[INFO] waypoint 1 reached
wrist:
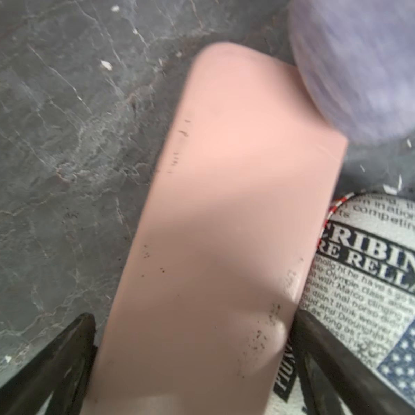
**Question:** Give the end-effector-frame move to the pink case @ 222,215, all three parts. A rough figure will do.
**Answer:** Roughly 1 centimetre right, 4 centimetres up and 1 centimetre forward.

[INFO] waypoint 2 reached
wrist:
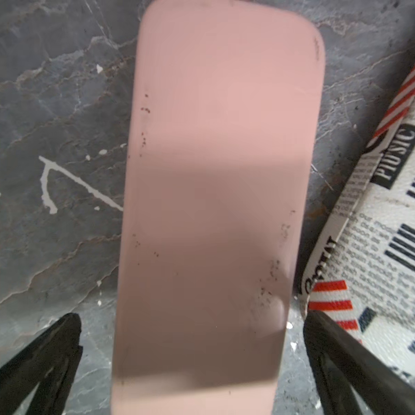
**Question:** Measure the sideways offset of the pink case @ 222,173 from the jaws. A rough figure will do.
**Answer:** Something like 1 centimetre right.

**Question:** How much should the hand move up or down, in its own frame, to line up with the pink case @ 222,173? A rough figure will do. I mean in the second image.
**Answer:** Nudge it 6 centimetres up.

